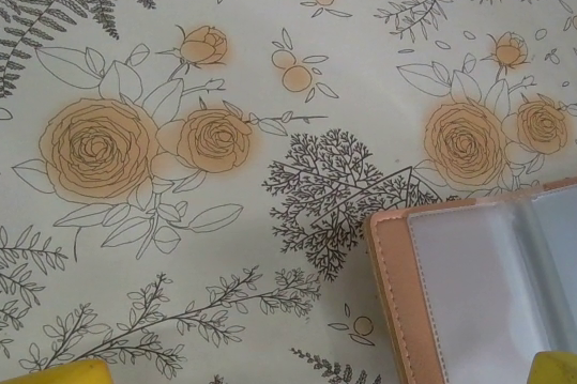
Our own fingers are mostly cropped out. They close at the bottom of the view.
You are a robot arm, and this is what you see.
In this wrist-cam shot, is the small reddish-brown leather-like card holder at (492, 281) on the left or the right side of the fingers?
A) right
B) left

A

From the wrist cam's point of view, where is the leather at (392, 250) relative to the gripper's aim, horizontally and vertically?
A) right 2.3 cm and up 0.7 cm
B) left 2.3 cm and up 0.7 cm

A

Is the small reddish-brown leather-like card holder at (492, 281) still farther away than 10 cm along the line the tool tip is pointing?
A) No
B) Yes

A

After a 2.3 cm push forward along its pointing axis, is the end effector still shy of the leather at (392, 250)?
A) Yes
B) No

A

